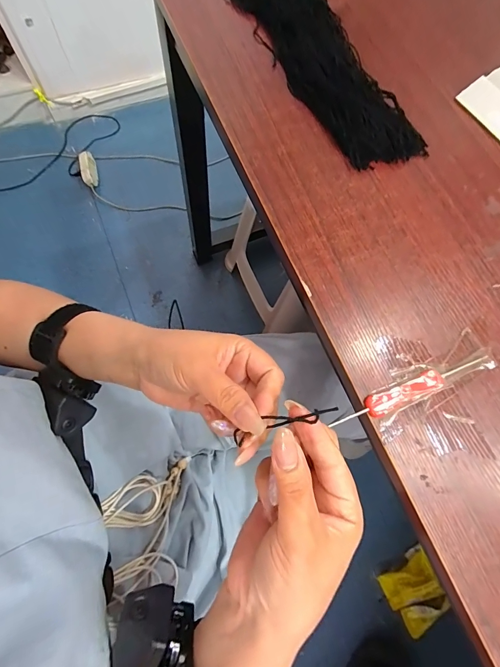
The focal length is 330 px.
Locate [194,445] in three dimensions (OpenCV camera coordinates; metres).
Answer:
(-0.066, 0.128, 0.392)

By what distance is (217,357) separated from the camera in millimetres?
217

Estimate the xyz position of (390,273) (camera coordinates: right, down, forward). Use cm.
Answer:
(12.4, -5.4, 29.8)

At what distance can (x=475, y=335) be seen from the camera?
0.950ft

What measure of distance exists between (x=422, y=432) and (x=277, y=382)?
13.5 cm

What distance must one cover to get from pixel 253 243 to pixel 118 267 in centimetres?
46.3

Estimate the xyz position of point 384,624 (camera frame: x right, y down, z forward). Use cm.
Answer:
(32.3, 70.0, 86.6)

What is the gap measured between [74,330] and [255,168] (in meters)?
0.226

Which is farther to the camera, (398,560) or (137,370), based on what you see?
(398,560)

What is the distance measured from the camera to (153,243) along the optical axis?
1114 millimetres

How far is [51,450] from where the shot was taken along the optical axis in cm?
22.6

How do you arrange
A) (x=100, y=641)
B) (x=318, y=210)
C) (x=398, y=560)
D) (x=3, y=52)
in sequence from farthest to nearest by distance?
(x=3, y=52) > (x=398, y=560) > (x=318, y=210) > (x=100, y=641)

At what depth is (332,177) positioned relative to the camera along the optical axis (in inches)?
12.94

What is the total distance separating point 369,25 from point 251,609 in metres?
0.672

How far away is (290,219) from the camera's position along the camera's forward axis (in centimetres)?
30.9

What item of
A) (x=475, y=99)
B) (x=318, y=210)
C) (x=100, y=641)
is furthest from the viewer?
(x=475, y=99)

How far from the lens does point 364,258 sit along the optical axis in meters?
0.301

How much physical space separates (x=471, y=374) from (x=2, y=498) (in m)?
0.338

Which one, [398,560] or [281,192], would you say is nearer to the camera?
[281,192]

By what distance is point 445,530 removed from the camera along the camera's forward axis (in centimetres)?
24.3

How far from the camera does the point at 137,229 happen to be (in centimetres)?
113.2

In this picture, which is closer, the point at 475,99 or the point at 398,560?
the point at 475,99

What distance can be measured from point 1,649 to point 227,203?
3.777 feet
